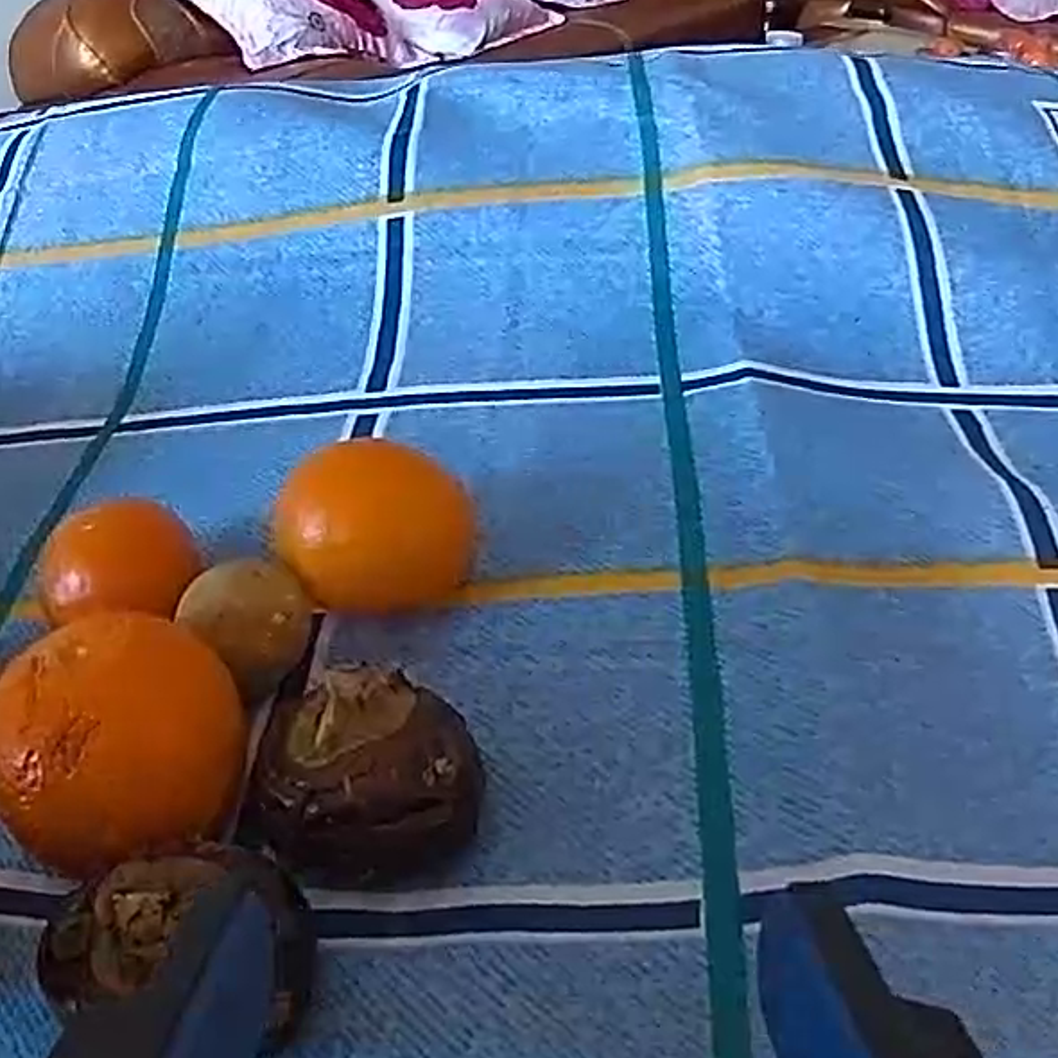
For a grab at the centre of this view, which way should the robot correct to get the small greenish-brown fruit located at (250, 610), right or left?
Left
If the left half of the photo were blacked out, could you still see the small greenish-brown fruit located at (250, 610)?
No
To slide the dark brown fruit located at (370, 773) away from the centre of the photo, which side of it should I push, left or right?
Right
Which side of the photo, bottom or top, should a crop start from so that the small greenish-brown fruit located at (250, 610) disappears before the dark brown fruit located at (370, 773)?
Top
